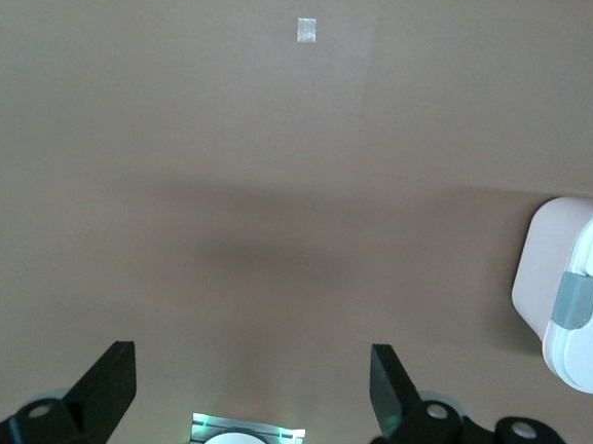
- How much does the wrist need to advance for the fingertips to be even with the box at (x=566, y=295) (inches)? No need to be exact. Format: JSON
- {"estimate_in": 11}
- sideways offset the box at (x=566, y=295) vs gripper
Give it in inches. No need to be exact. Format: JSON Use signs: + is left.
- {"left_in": -13}
